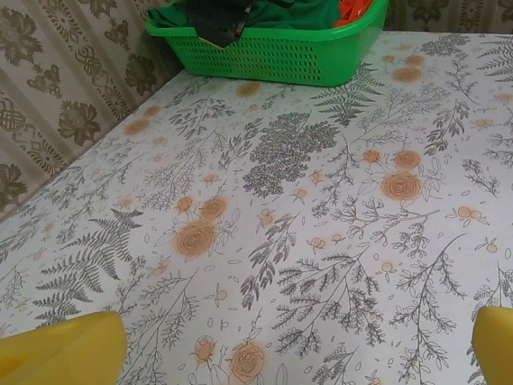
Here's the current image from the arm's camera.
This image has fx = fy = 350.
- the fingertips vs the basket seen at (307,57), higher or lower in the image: lower
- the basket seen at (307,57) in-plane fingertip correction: 2cm right and 4cm up
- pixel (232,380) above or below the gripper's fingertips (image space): below
